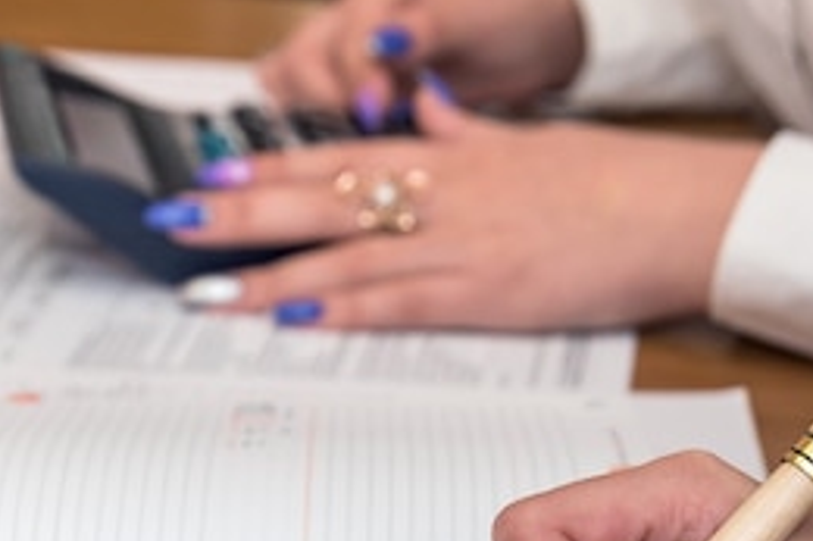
Farther one, the gold pen at (783, 501) or the black calculator? The black calculator.
